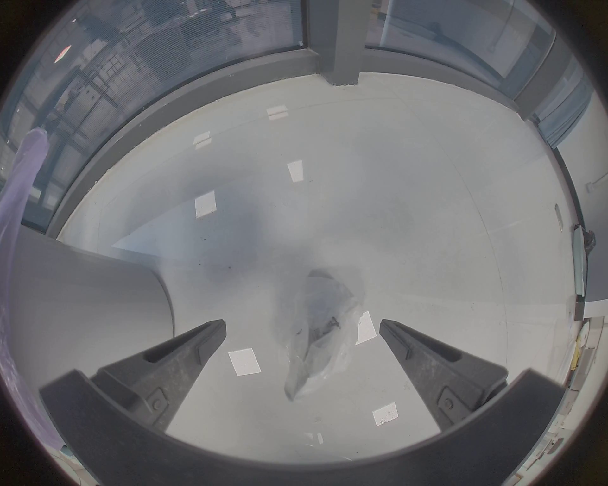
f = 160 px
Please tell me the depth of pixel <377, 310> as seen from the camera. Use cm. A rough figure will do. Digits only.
19
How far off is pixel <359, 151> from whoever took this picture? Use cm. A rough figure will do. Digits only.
24
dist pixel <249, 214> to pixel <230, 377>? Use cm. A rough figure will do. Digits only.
23
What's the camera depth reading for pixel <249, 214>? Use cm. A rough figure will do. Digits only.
22
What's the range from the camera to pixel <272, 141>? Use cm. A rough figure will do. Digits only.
25
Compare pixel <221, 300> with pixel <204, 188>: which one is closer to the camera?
pixel <221, 300>
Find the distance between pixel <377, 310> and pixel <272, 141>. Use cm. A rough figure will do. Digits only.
30
